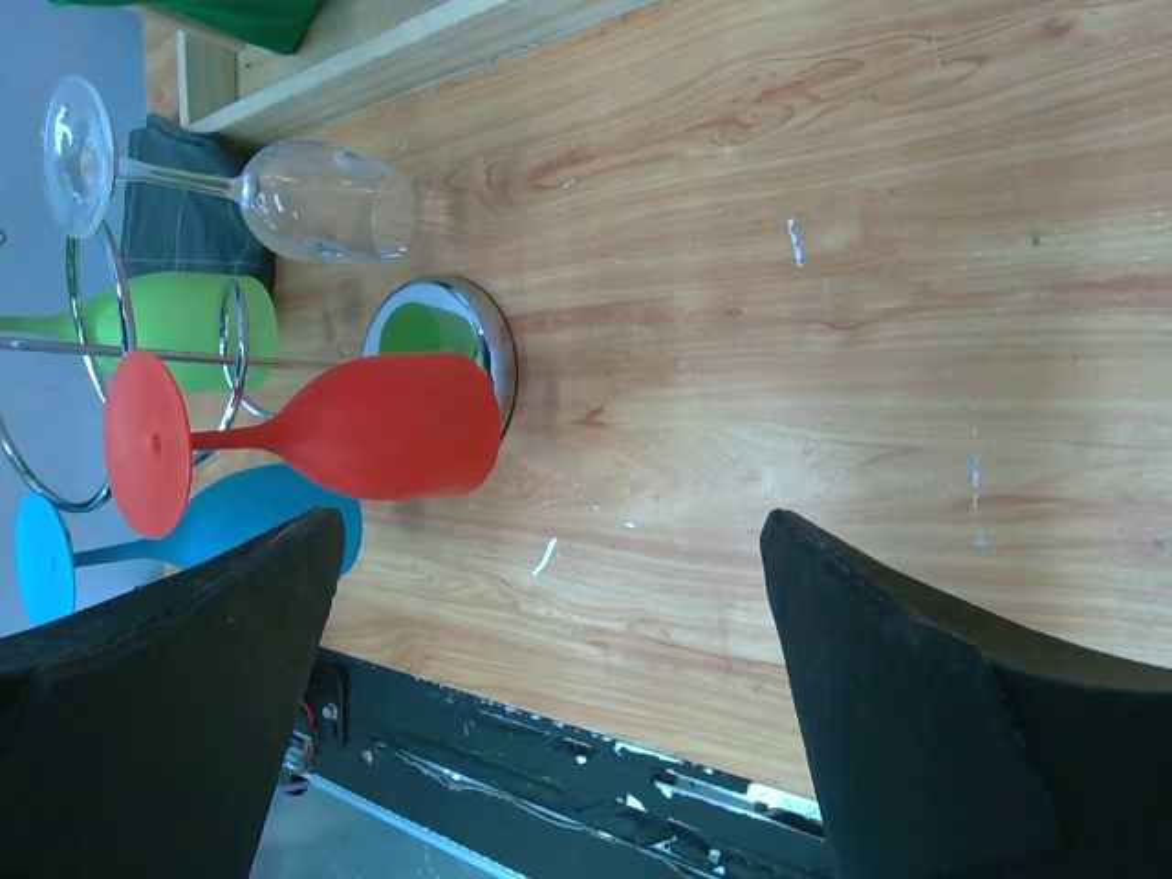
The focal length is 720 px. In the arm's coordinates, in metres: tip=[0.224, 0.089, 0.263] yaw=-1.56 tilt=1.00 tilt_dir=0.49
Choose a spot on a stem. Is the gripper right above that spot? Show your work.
Stem: at (132, 173)
Spot straight below the gripper: (863, 466)
Error right in the picture ~ -0.272 m
Error up in the picture ~ 0.139 m
Picture right, in the arm's axes = (cos(yaw), sin(yaw)) = (cos(-1.56), sin(-1.56)) = (0.011, -1.000)
Picture up, in the arm's axes = (-sin(yaw), cos(yaw)) = (1.000, 0.011)
Move = error right * picture right + error up * picture up = -0.272 * (0.011, -1.000) + 0.139 * (1.000, 0.011) = (0.136, 0.274) m
Target = tip + move = (0.224, 0.089) + (0.136, 0.274) = (0.360, 0.363) m
Length of the move = sqrt(0.136**2 + 0.274**2) = 0.306 m
Lined up (within 0.02 m)? 0.306 >= 0.02, so no
